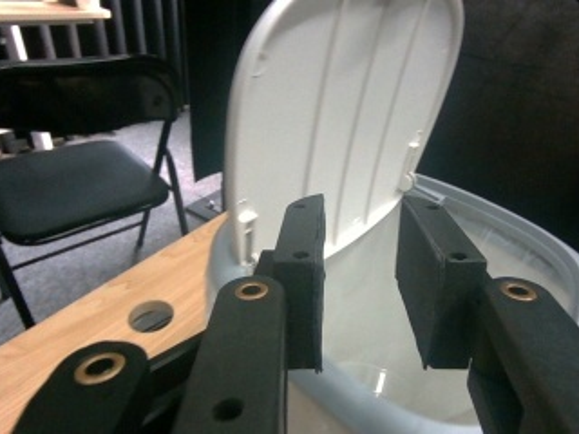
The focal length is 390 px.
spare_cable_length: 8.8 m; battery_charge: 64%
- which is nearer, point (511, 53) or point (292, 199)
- Point (292, 199).
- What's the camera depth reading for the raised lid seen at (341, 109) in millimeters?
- 187 mm.
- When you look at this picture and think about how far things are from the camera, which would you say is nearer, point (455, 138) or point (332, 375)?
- Point (332, 375).
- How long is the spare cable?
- The spare cable is 8.8 m long.
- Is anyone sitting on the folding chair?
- No, the chair is empty.
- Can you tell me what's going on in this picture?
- Black gripper fingers reach toward a pale bin with its lid open on a wooden surface, with a black folding chair standing on grey carpet in the background.
